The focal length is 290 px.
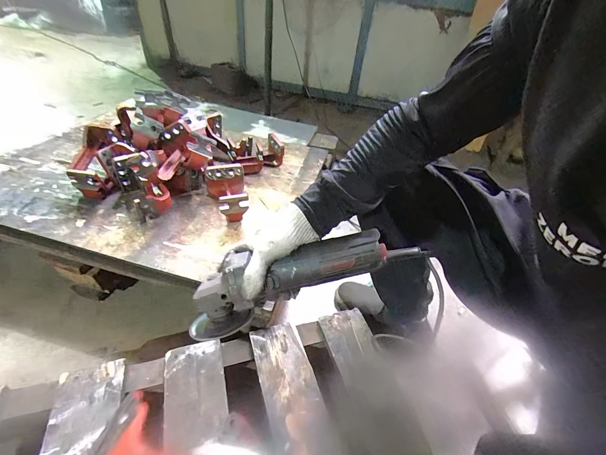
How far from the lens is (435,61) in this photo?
168.6cm

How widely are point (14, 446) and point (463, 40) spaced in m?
2.267

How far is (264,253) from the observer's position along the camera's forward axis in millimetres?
367

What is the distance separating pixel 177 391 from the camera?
0.493 meters

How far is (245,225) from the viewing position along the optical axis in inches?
29.44

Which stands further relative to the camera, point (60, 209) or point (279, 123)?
point (279, 123)

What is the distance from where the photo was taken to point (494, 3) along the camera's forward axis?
134.0 cm

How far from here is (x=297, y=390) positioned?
0.512 meters

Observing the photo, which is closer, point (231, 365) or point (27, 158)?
point (231, 365)

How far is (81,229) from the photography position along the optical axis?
689 mm

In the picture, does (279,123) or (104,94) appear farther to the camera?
(104,94)

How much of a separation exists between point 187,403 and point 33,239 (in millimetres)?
540

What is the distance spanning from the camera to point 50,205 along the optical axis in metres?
0.744

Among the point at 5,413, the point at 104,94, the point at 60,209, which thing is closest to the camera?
the point at 5,413

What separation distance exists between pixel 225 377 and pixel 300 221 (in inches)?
13.03

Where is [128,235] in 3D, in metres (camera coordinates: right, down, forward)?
(-0.416, 0.018, 0.691)

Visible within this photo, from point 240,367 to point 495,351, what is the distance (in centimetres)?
57.6

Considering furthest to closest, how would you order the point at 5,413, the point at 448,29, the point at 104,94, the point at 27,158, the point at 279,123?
the point at 104,94 > the point at 448,29 > the point at 279,123 > the point at 27,158 > the point at 5,413

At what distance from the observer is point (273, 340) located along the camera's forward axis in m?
0.576

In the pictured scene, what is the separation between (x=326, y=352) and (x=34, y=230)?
728 mm

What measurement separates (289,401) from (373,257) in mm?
302

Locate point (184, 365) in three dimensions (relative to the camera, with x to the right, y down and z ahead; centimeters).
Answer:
(-21.4, 25.0, 52.6)

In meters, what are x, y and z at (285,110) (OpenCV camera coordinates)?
(-0.117, -0.758, 1.892)
